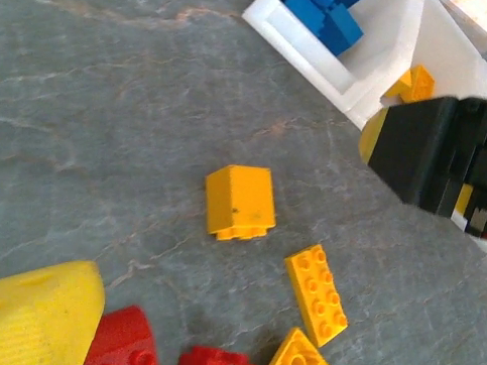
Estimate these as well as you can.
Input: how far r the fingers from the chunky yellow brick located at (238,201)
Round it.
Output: about 15 centimeters
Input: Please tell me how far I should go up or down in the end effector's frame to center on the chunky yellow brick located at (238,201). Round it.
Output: down 7 centimeters
